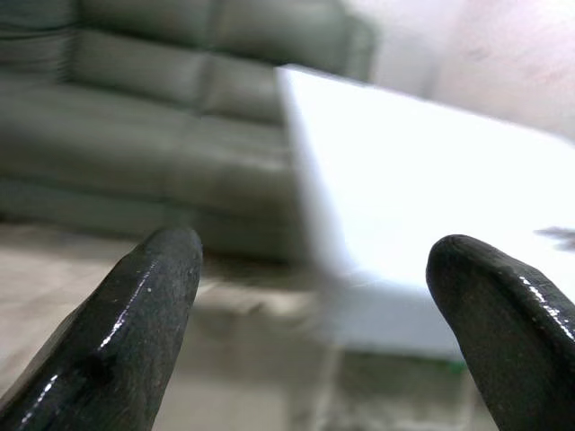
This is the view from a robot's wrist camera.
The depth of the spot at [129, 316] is 2.4 inches.
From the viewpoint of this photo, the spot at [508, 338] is 2.6 inches away.
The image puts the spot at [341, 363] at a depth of 36.3 inches.
